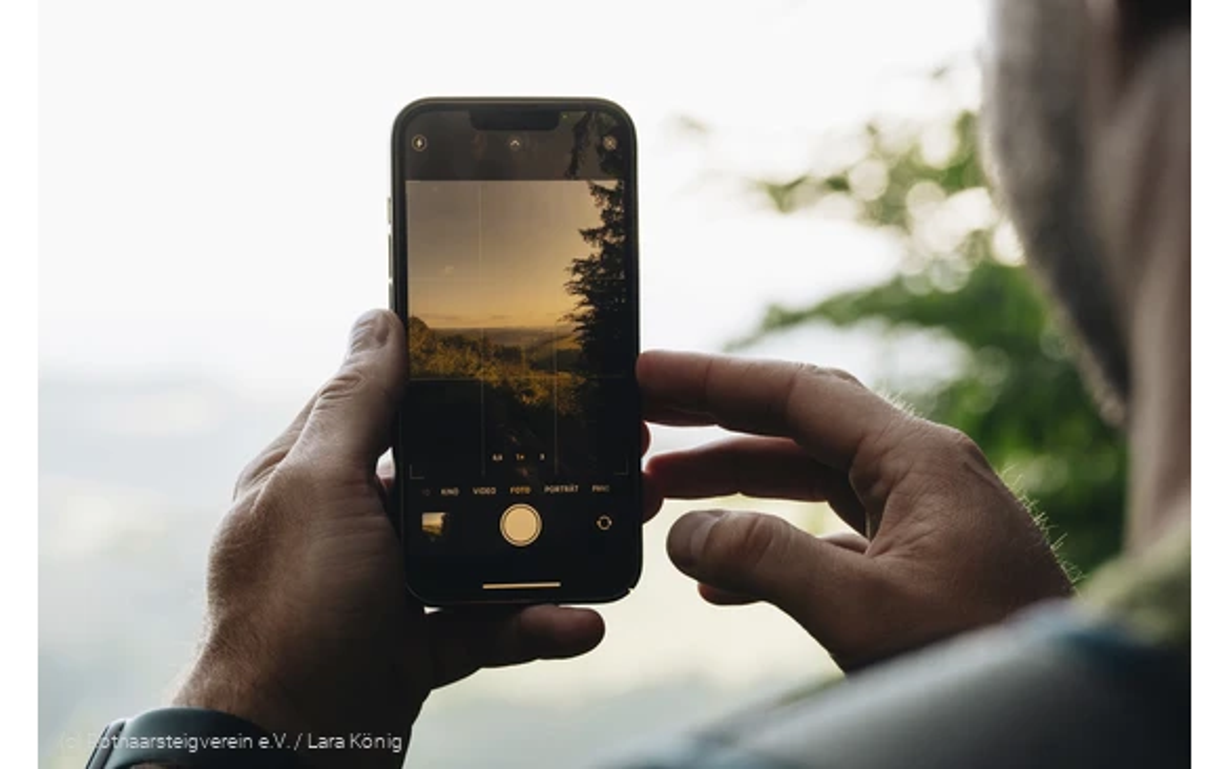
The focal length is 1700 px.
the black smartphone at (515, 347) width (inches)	2.7
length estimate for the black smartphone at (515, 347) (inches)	5.7
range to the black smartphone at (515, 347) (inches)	19.4
